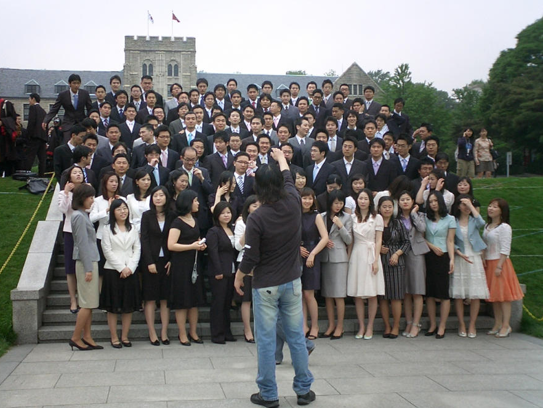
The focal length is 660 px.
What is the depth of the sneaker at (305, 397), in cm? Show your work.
Opposite edges: (296, 402), (315, 394)
True size across the line of sight: about 15.6 cm
Size in the image = sqrt((315 - 296)^2 + (402 - 394)^2) = 21 px
Distance from the camera = focal length * true size / size in the image = 660 * 15.6 / 21 = 490.3 cm
